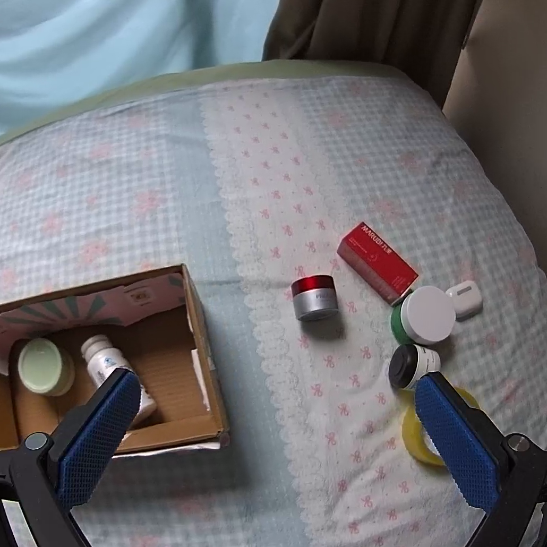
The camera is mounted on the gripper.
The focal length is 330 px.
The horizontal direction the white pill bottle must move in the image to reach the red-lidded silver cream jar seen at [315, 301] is right.
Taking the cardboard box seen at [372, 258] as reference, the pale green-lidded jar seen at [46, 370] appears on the left side in the photo.
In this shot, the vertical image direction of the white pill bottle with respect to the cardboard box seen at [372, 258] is down.
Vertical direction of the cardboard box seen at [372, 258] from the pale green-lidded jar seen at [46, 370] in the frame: up
